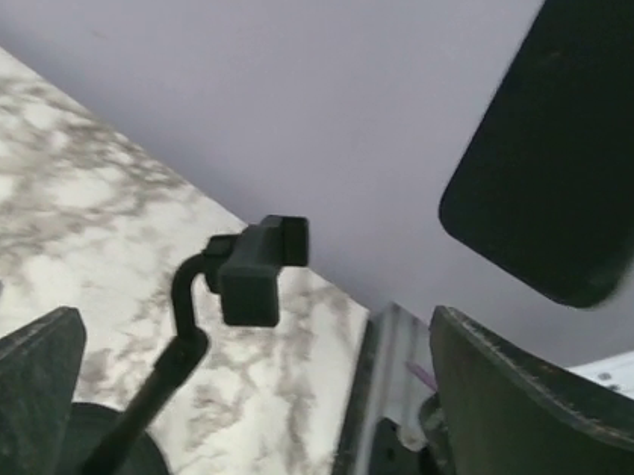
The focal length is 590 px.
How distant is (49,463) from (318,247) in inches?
24.96

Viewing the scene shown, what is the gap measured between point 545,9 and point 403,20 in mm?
454

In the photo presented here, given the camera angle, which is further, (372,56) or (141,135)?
(141,135)

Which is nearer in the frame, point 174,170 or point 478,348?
point 478,348

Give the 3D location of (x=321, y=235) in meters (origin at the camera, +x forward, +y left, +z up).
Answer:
(0.745, -0.005, 0.003)

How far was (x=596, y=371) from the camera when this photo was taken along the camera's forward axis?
1.427ft

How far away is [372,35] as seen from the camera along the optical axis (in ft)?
2.09

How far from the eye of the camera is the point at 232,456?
44.7 centimetres

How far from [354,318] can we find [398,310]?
87mm

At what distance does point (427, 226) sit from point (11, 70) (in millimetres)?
518

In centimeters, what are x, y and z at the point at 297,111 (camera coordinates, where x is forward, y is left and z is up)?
(68.6, 2.3, 14.5)

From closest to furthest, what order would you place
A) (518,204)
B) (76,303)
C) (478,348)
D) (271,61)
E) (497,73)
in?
1. (478,348)
2. (518,204)
3. (76,303)
4. (497,73)
5. (271,61)

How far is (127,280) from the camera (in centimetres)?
52.1

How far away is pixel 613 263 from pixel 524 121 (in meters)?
0.06

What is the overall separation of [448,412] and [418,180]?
574mm

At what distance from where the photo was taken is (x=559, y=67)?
0.610ft

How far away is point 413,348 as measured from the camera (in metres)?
0.72

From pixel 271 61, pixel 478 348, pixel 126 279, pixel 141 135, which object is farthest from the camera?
pixel 141 135

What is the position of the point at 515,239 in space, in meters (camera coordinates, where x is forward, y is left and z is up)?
(0.181, -0.059, -0.001)

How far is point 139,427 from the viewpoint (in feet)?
1.05

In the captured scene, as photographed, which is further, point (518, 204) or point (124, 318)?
point (124, 318)

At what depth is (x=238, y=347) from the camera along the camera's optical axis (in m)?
0.54

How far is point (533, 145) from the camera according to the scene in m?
0.18
